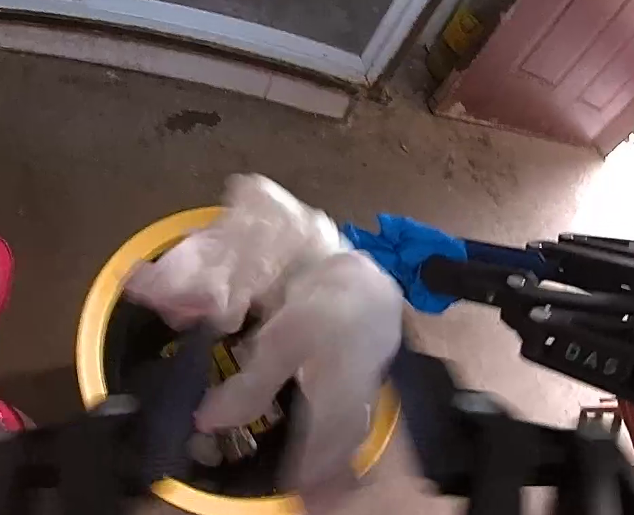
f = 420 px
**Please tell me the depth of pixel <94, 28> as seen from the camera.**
~25.6 inches

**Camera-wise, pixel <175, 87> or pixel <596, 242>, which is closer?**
pixel <596, 242>

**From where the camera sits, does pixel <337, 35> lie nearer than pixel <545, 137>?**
yes

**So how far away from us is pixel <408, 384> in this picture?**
~3.9 inches

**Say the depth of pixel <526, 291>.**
~5.9 inches

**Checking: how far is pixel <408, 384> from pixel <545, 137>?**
~62.7 inches

